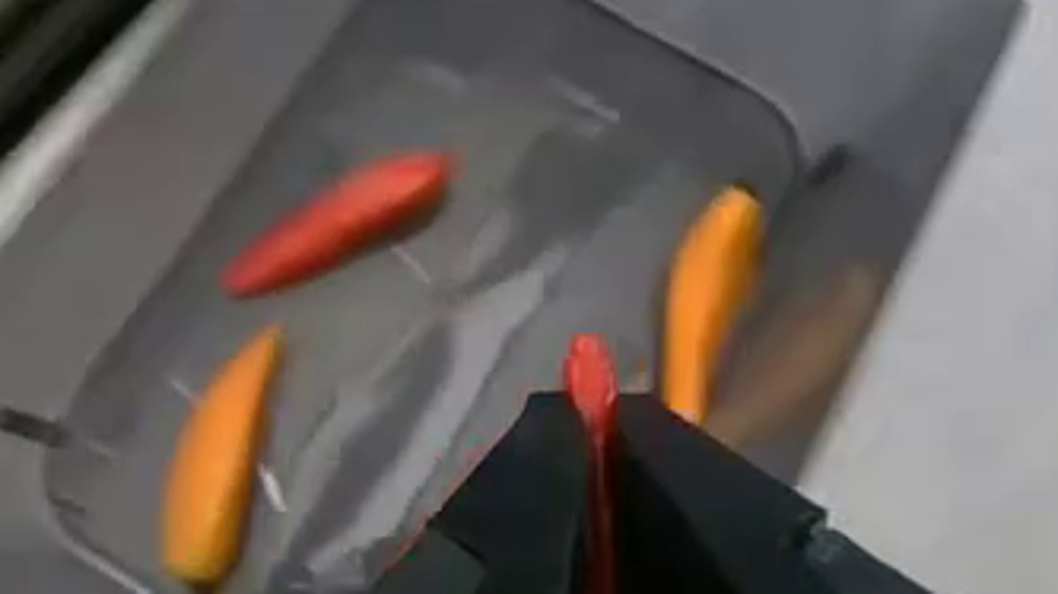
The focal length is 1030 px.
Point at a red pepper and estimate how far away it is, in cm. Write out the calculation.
Location: (389, 192)
Edges: (224, 285), (446, 162)
Span in the image = √((446 - 224)² + (285 - 162)²) = 254 px
Physical span ≈ 5.8 cm
Depth = focal length · physical span / span in the image = 1030 · 5.8 / 254 = 23.5 cm
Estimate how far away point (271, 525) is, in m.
0.22
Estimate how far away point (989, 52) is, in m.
0.18
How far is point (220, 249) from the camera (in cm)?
23.6
